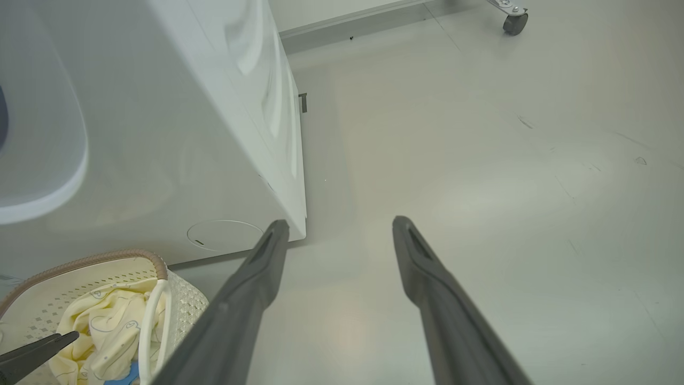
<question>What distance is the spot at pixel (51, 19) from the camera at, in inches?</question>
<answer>5.4</answer>
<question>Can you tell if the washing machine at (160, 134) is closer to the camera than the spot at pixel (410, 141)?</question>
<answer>yes</answer>
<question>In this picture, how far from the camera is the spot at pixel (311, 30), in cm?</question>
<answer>74.4</answer>
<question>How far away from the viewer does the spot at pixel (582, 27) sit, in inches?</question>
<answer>25.4</answer>
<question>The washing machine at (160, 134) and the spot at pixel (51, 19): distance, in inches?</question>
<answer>3.6</answer>
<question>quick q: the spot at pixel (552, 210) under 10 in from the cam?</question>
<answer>no</answer>
